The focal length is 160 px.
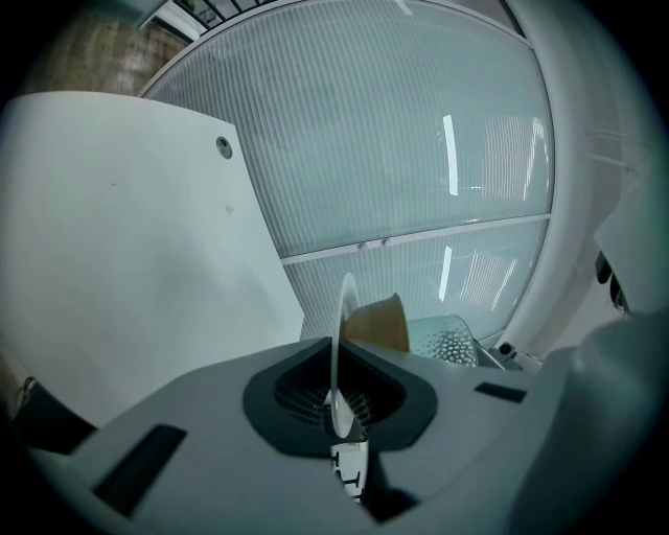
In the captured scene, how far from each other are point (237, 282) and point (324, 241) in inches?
15.33

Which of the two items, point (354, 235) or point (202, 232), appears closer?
point (202, 232)

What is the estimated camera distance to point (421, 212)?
1.925 feet

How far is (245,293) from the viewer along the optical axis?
1.226 feet

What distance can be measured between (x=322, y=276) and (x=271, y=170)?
49.4 centimetres

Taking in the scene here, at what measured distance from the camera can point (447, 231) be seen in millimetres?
601

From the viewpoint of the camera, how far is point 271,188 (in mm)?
552

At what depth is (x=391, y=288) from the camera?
0.768 meters

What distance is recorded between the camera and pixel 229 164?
34.9cm

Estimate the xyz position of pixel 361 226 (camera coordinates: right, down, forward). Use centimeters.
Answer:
(11.0, -16.1, 62.3)

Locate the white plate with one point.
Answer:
(342, 313)

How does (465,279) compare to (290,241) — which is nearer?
(290,241)

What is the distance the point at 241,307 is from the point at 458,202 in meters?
0.876

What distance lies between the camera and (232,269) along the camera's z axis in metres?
0.343

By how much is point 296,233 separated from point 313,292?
0.996 ft

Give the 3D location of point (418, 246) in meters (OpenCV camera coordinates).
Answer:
(0.378, -0.089, 0.656)

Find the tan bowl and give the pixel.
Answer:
(378, 322)

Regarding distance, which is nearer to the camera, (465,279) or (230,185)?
(230,185)

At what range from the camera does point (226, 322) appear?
292mm
